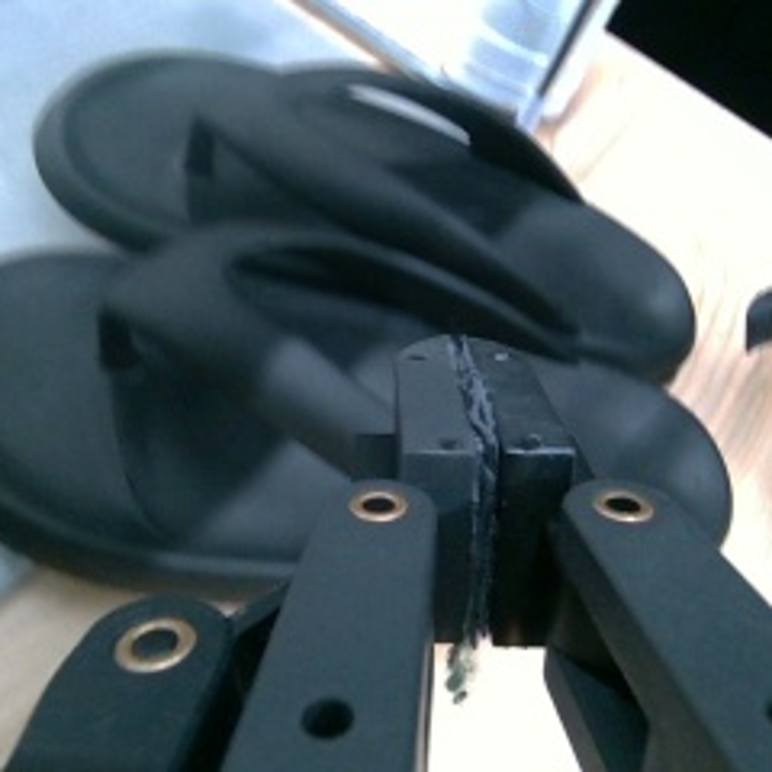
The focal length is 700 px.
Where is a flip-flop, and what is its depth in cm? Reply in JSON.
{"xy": [184, 139], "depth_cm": 26.5}
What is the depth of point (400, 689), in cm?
5.2
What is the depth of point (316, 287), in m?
0.252
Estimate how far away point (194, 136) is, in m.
0.264
